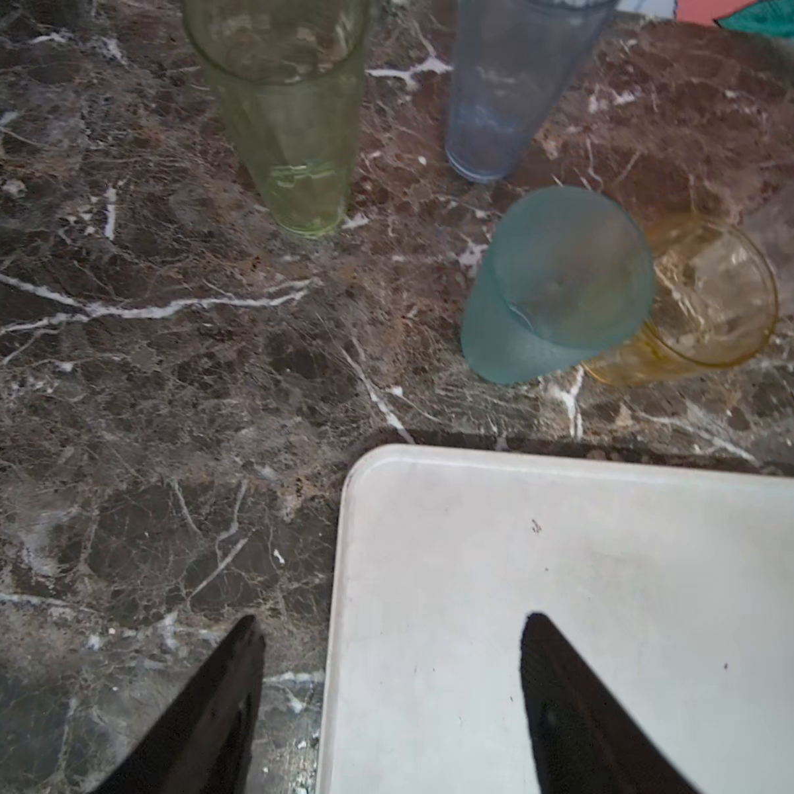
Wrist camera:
- If you average the pixel positions of the pale blue tumbler at (566, 282) and the tall green tumbler at (292, 130), is the result to the right or left of the tall green tumbler at (292, 130)? Return JSON.
- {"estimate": "right"}
- Is it untrue that the tall green tumbler at (292, 130) is not right of the pale blue tumbler at (566, 282)? Return JSON.
- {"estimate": "no"}
